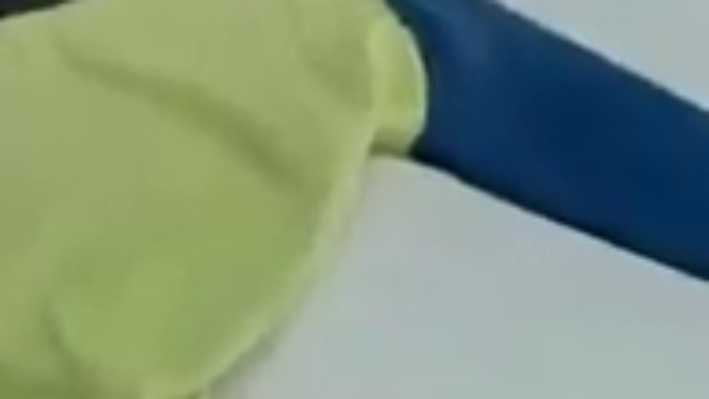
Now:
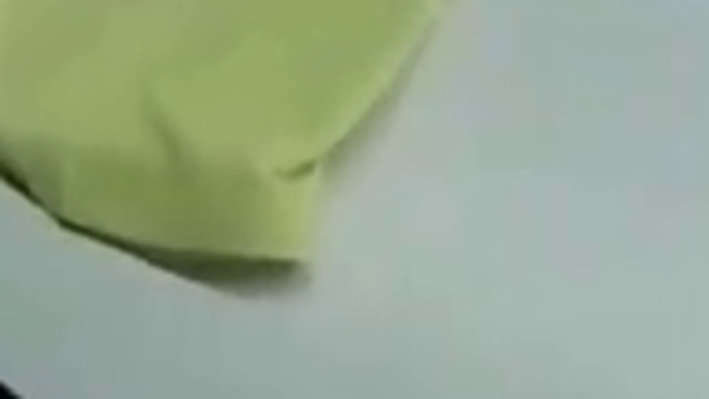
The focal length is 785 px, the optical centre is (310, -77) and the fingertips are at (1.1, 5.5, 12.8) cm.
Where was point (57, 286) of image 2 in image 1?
out of view
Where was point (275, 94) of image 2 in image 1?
[166, 320]
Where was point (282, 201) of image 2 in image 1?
out of view
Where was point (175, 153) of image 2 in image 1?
[71, 369]
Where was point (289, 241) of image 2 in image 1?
out of view
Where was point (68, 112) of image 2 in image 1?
out of view
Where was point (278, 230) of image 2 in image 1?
out of view
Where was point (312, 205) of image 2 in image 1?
out of view
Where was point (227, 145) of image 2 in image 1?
[119, 368]
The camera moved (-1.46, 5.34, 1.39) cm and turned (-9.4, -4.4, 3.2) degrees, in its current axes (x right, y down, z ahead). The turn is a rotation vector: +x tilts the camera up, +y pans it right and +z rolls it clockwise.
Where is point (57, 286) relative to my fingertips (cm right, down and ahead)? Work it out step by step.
Same point in image 1: out of view, so can't triangulate
Depth: about 27.8 cm
Right of the camera: about -10.1 cm
Down from the camera: about 14.5 cm
Offset = (right, down, depth) - fingertips = (-10.1, 14.5, 27.8) - (1.1, 5.5, 12.8) = (-11.2, 9.0, 15.0) cm
Would the fingertips close on that exact spot? no
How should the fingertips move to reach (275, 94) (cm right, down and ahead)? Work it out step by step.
Same point in image 1: (166, 320)
Lens distortion: too large to triangulate
Depth: about 33.3 cm
Right of the camera = (x - centre x) * depth / focal length = (275 - 310) * 33.3 / 785 = -1.5 cm
Down from the camera = (y - centre y) * depth / focal length = (94 - (-77)) * 33.3 / 785 = 7.3 cm
Offset = (right, down, depth) - fingertips = (-1.5, 7.3, 33.3) - (1.1, 5.5, 12.8) = (-2.6, 1.8, 20.5) cm
Would the fingertips close on that exact spot? no
